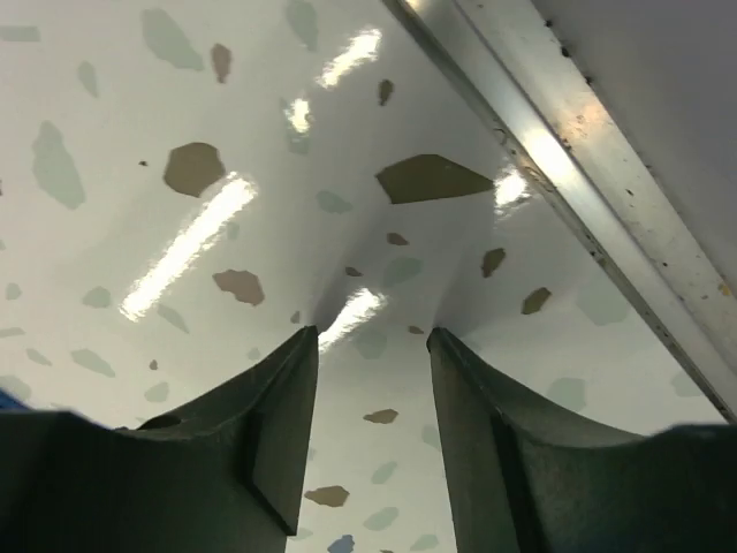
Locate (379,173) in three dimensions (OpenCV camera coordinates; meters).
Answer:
(0.000, -0.031, 0.126)

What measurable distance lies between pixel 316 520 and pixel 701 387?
0.169 meters

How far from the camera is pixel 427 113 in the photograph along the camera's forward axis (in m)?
0.117

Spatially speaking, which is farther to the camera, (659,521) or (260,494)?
(260,494)

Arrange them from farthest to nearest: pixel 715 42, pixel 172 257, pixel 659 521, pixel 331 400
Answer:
pixel 331 400
pixel 172 257
pixel 715 42
pixel 659 521

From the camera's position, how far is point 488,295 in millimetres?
143

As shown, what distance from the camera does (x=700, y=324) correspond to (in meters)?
0.142

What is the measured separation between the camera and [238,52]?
11.3cm

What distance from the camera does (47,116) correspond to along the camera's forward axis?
12.4cm

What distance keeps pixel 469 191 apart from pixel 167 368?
0.412ft

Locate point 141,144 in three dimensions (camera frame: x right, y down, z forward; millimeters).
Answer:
(-66, -39, 126)

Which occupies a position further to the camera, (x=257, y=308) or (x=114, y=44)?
(x=257, y=308)

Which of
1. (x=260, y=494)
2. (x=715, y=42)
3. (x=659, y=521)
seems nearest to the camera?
(x=659, y=521)

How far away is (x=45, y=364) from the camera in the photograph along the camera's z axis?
172mm

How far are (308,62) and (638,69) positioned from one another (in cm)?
8.1

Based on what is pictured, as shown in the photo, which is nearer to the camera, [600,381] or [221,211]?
[221,211]

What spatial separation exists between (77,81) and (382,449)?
159 mm

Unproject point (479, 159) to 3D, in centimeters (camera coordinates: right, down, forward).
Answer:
(2.7, -3.3, 12.2)

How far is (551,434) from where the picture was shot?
0.063 meters

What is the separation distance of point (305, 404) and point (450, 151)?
0.080 m

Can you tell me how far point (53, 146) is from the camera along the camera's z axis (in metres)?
0.128

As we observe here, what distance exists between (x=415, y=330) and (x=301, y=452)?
2.14 inches

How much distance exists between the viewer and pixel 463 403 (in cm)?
9.6
